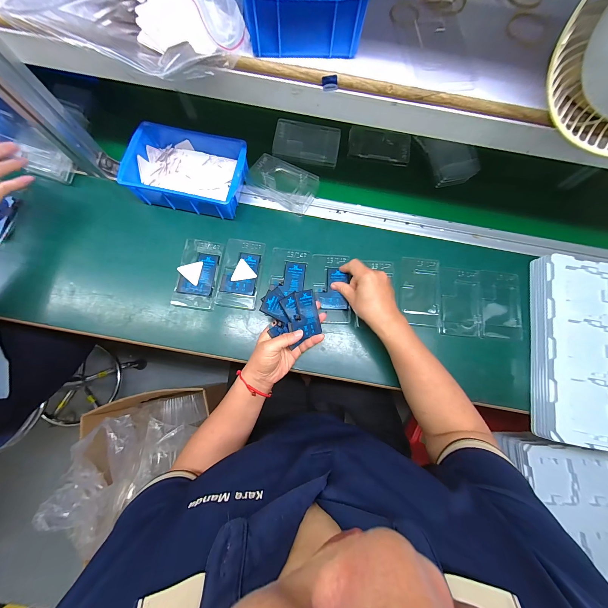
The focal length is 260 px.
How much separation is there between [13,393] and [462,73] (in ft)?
3.221

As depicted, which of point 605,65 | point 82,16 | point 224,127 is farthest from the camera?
point 224,127

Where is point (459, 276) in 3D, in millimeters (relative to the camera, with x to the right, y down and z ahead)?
(293, -51, 484)

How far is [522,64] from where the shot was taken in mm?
308

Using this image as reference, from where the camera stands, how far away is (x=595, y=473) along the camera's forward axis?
1.882ft

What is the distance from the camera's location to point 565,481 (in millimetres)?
564

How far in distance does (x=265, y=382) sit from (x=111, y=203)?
0.474 m

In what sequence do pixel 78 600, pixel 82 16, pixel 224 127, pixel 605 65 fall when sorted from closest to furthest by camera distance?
pixel 78 600 → pixel 605 65 → pixel 82 16 → pixel 224 127

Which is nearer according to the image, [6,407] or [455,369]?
[455,369]

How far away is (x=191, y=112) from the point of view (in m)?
0.741

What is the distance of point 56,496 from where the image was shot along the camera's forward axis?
64.7cm

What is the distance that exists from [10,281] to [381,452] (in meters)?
0.718

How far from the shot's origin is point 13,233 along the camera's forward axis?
0.489m

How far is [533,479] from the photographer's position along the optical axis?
0.561 meters

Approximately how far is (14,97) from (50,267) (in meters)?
0.293

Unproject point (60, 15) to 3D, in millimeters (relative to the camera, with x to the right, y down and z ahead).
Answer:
(-238, -282, 251)

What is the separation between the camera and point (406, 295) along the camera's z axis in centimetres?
48.2

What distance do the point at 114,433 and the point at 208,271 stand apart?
16.59 inches

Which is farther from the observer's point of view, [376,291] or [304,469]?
[376,291]

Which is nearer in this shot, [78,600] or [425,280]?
[78,600]

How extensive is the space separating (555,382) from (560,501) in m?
0.354

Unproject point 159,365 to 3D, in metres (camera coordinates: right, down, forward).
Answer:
(-0.666, 0.283, 1.182)

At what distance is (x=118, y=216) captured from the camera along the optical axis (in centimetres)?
51.5
